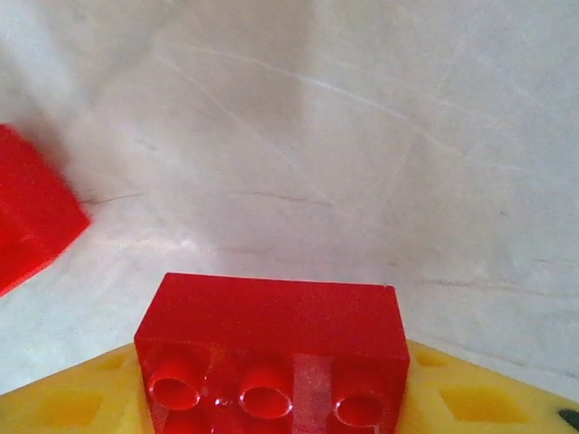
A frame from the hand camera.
Pixel (344, 105) nearer to the lens than pixel (478, 318)?
Answer:
yes
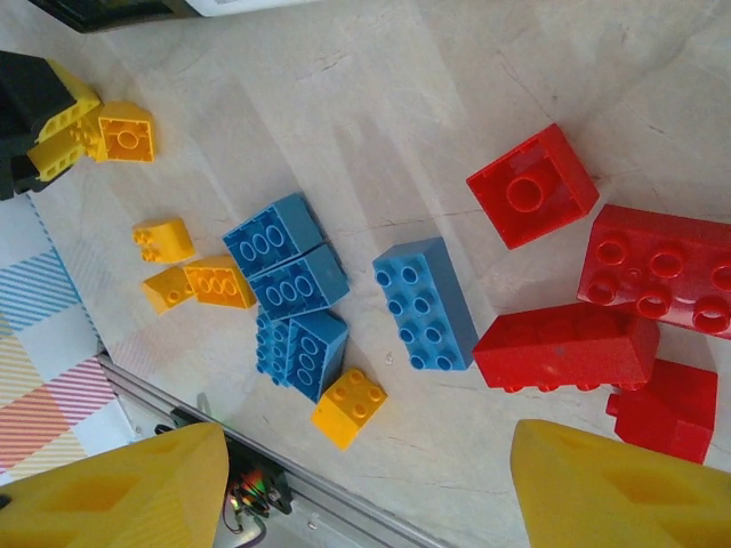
Pixel (74, 62) nearer to the lens than pixel (343, 268)?
Answer:
no
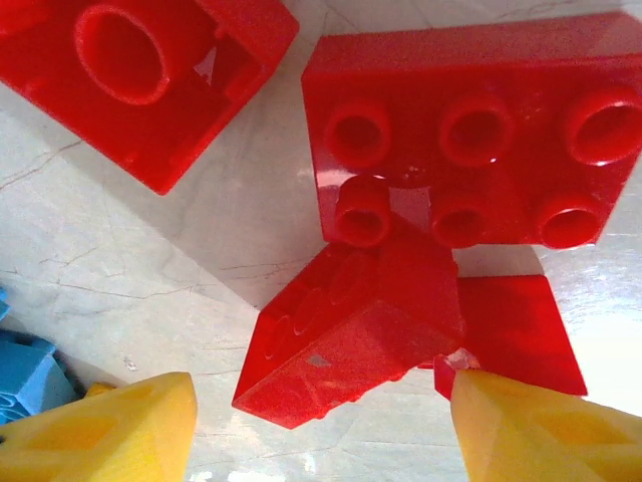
Pixel (407, 234) nearer to the lens than pixel (600, 353)?
Answer:
yes
